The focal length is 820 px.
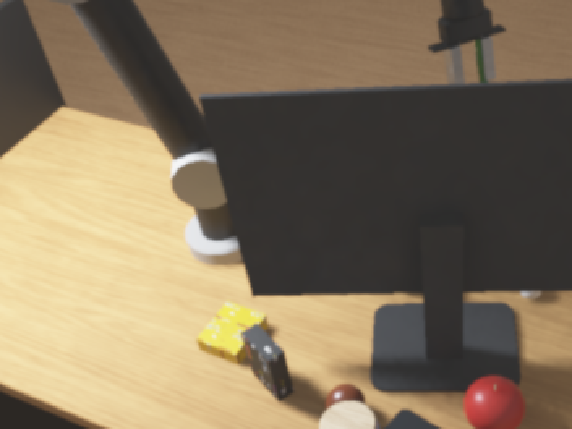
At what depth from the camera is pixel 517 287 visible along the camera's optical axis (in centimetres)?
110.8

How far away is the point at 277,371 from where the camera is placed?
45.37 inches

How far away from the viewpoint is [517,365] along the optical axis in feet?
3.81

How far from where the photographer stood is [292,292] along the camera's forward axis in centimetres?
116.9

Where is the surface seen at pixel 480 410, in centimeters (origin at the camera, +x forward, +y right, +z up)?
(105.2, 25.8, -25.9)

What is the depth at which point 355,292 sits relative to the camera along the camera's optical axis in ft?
3.78

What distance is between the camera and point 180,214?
60.87 inches

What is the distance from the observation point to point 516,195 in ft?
3.28

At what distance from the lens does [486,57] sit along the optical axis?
1249mm

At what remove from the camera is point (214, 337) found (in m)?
1.27

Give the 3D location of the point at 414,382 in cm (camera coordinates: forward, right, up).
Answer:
(116.7, 18.7, -24.5)

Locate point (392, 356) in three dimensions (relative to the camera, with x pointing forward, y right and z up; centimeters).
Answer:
(120.9, 16.1, -21.4)
